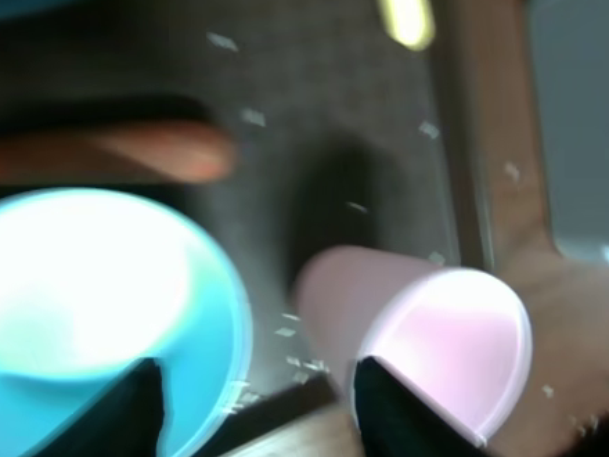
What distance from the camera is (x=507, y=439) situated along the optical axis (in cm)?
33.2

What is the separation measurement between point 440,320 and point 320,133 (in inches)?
4.11

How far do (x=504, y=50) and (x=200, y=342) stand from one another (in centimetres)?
23.1

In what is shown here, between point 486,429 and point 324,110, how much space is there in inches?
6.15

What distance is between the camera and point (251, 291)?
0.741ft

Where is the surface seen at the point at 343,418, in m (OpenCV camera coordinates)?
(0.022, 0.111, 0.268)

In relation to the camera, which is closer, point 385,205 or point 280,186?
point 280,186

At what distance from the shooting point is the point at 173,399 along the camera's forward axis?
0.639ft

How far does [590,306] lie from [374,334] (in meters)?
0.26

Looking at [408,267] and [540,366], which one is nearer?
[408,267]

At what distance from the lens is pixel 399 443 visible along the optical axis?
0.07 metres

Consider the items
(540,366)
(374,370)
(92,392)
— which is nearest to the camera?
(374,370)

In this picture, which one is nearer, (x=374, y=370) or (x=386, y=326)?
(x=374, y=370)

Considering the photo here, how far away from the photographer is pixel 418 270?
17.1cm

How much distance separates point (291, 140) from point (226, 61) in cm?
4.8

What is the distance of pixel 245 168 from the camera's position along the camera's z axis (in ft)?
0.70

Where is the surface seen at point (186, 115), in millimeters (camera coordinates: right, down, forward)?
(-53, -51, 197)

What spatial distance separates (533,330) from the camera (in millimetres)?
322

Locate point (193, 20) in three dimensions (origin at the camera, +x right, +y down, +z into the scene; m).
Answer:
(-0.049, -0.091, 0.191)

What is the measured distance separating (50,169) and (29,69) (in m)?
0.04

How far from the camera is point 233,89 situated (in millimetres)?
204

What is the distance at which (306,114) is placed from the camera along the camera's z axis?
0.724 ft

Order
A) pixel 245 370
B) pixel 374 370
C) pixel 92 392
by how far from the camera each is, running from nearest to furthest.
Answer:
pixel 374 370
pixel 92 392
pixel 245 370
